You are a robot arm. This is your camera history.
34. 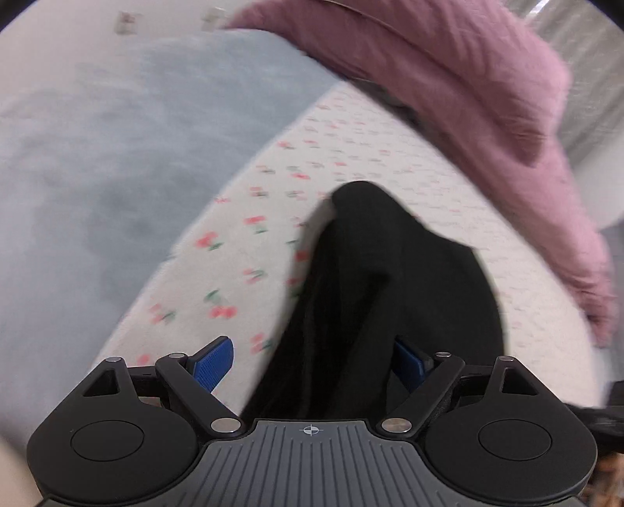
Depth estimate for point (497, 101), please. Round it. 43 cm.
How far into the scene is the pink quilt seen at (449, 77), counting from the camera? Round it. 44 cm.
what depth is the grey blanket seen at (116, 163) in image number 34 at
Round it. 15 cm.
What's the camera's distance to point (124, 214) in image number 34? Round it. 14 cm.
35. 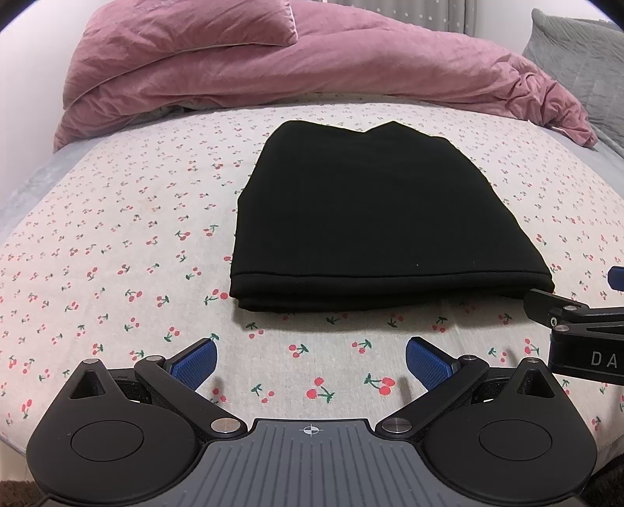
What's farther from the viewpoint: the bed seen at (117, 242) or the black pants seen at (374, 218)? The bed.
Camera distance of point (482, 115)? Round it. 60 cm.
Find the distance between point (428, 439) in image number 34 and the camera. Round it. 5 cm.
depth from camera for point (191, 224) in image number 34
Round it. 17 cm.
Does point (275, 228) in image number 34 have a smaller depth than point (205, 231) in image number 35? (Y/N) Y.
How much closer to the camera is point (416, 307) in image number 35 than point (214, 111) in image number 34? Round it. 4 cm.
